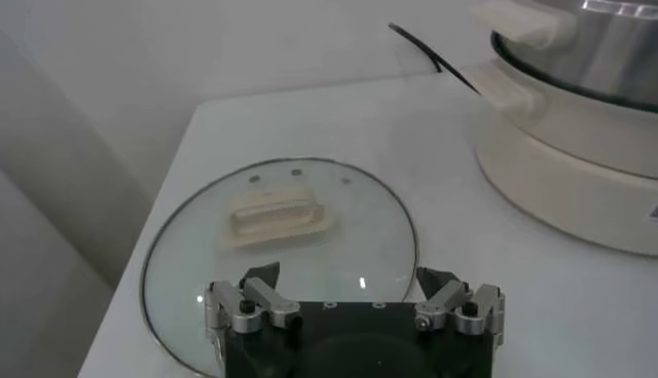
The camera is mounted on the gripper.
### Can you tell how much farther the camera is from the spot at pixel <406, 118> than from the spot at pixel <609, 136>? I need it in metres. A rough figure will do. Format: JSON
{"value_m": 0.26}

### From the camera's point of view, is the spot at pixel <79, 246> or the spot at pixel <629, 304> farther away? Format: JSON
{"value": "spot at pixel <79, 246>"}

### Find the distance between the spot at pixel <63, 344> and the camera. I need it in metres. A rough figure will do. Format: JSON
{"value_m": 0.59}

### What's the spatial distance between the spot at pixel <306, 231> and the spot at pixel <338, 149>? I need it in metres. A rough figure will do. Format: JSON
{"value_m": 0.18}

